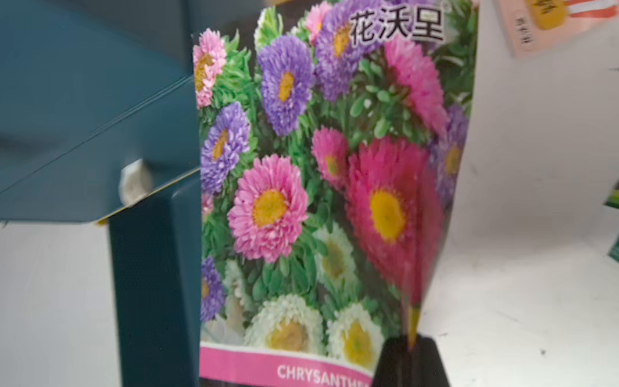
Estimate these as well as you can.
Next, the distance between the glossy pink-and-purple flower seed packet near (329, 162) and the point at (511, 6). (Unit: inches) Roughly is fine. 9
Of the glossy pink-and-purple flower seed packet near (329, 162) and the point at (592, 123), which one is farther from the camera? point at (592, 123)
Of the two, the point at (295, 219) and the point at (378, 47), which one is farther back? point at (295, 219)
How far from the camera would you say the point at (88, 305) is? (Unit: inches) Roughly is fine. 18
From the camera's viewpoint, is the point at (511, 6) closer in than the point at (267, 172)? no
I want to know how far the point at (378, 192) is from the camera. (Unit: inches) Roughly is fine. 4
